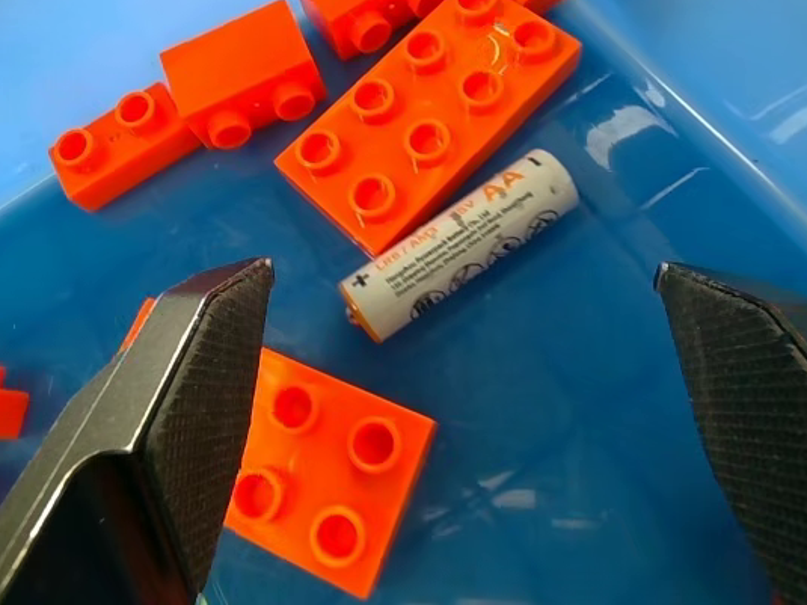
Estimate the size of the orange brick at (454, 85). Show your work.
Physical size ≈ 6.2 cm
Edge pixels: (327, 213), (530, 10)
Size in the image = √((530 - 327)² + (213 - 10)²) = 287 px
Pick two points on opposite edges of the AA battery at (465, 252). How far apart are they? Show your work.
Physical size ≈ 1.3 cm
Edge pixels: (440, 216), (479, 272)
Size in the image = √((479 - 440)² + (272 - 216)²) = 68 px
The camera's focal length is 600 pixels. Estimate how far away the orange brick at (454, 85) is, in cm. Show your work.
Depth = focal length × physical size / size in the image = 600 × 6.2 / 287 = 13.0 cm
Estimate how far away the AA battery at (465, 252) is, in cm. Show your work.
Depth = focal length × physical size / size in the image = 600 × 1.3 / 68 = 11.5 cm
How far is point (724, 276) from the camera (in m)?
0.084
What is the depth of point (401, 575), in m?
0.102
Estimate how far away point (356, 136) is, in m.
0.126
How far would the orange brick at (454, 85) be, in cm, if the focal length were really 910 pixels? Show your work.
Depth = focal length × physical size / size in the image = 910 × 6.2 / 287 = 19.7 cm
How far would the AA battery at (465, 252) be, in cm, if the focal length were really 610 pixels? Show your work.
Depth = focal length × physical size / size in the image = 610 × 1.3 / 68 = 11.7 cm
